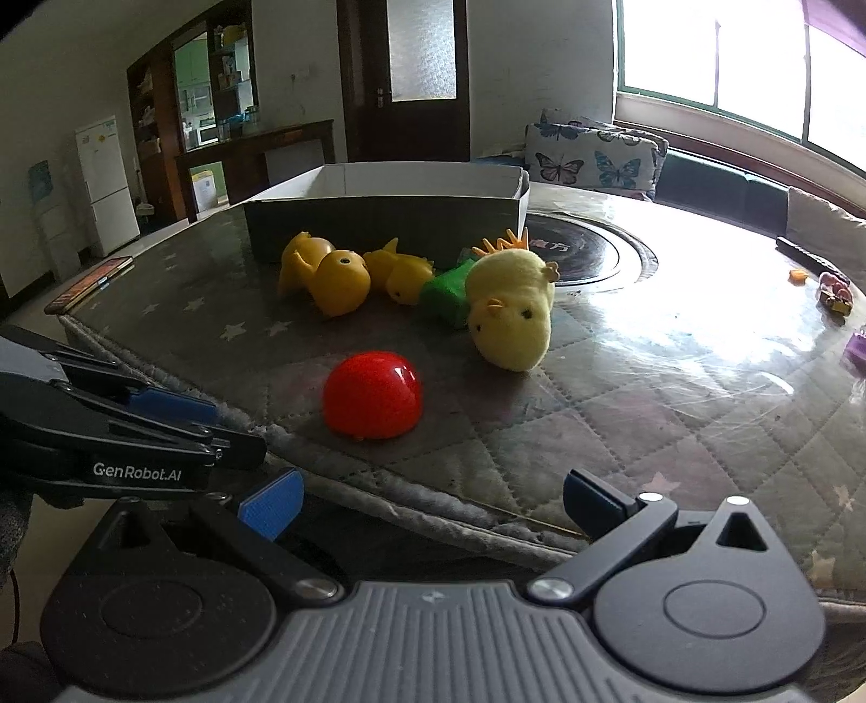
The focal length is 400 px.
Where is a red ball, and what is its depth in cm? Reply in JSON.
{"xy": [371, 396], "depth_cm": 19.6}
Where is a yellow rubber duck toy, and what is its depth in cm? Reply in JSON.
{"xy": [338, 284], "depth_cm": 27.8}
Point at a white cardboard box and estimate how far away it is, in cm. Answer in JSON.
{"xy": [440, 208], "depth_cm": 32.6}
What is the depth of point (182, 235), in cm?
57.6
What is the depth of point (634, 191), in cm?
143.8
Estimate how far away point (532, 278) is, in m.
0.226
